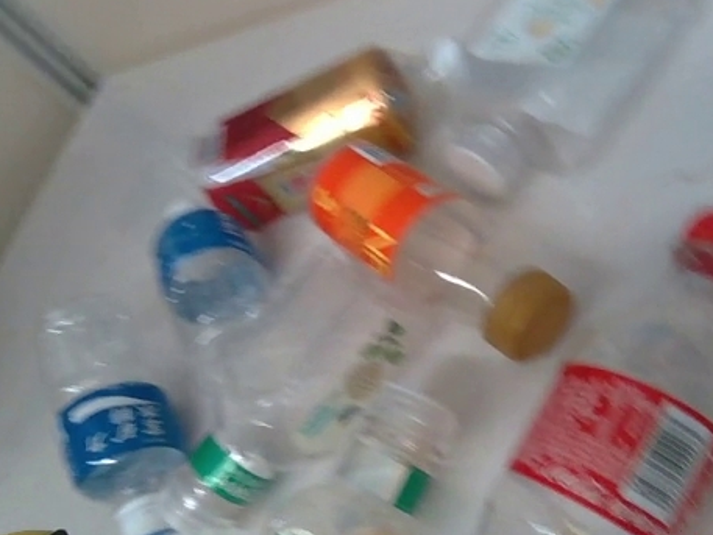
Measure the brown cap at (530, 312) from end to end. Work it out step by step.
Real span ≈ 3.8 cm
Edge pixels: (501, 350), (556, 281)
Span in pixels = sqrt((556 - 501)^2 + (350 - 281)^2) = 88 px
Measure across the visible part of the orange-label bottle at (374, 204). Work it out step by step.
Real span ≈ 5.3 cm
Edge pixels: (346, 248), (403, 162)
Span in pixels = sqrt((403 - 346)^2 + (248 - 162)^2) = 103 px
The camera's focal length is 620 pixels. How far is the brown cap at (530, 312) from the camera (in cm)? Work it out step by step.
Depth = focal length * real span / span in pixels = 620 * 3.8 / 88 = 26.8 cm
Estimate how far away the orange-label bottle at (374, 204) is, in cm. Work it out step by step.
Depth = focal length * real span / span in pixels = 620 * 5.3 / 103 = 31.9 cm
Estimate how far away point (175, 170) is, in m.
0.541
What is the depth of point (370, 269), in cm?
31.4
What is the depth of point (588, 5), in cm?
29.9
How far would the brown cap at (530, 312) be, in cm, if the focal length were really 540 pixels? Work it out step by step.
Depth = focal length * real span / span in pixels = 540 * 3.8 / 88 = 23.3 cm
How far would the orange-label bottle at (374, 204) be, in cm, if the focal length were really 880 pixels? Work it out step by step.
Depth = focal length * real span / span in pixels = 880 * 5.3 / 103 = 45.3 cm
